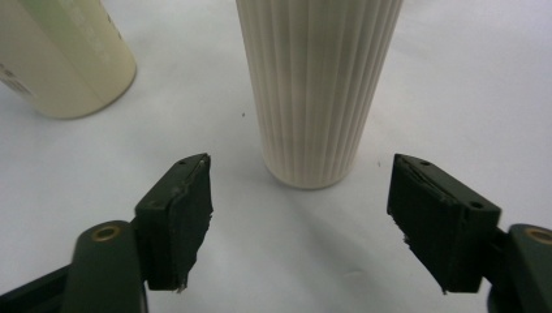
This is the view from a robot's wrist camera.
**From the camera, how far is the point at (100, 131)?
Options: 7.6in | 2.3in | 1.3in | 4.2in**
7.6in

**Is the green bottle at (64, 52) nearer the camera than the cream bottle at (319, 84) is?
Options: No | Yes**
No

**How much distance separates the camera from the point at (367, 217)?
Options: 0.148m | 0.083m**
0.148m

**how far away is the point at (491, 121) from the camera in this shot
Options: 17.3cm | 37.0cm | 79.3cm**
17.3cm

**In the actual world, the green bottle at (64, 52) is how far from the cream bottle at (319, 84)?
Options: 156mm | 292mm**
156mm

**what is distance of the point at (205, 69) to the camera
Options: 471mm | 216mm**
216mm

